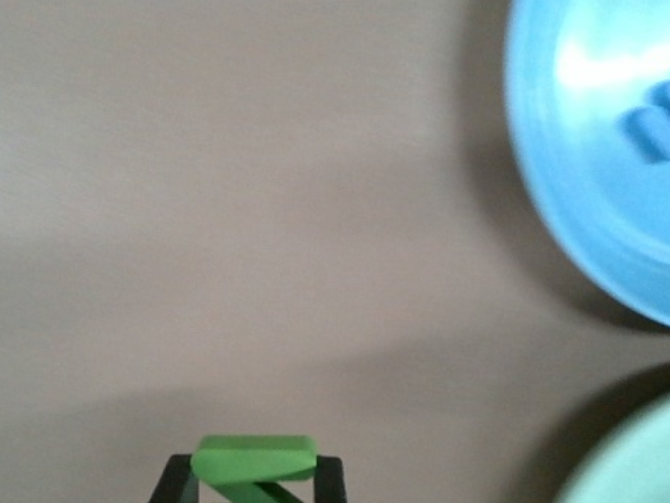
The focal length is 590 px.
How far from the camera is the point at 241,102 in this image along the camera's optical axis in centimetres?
22.3

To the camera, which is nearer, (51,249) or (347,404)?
(51,249)

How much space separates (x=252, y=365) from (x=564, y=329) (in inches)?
5.07

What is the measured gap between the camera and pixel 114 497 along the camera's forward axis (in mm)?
236

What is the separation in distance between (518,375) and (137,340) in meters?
0.16

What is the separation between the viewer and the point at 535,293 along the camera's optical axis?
9.63 inches

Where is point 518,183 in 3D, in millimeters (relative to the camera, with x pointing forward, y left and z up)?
(238, -71, 26)

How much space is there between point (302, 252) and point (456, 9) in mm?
107

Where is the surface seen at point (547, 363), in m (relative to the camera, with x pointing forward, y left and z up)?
(0.249, -0.088, -0.047)

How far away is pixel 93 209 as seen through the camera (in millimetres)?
221

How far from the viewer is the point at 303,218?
0.23 m

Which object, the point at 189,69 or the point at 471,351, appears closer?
the point at 189,69

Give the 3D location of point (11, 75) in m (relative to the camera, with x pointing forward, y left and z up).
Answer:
(0.212, 0.119, 0.065)

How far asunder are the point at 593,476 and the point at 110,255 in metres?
0.21

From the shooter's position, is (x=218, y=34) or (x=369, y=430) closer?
(x=218, y=34)

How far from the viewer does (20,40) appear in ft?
0.69

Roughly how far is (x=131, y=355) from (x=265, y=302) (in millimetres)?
58

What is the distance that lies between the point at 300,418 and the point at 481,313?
85mm

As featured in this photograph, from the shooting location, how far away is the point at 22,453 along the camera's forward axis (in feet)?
0.75

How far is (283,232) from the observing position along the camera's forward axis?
0.755 ft

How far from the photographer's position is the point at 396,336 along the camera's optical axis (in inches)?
9.46
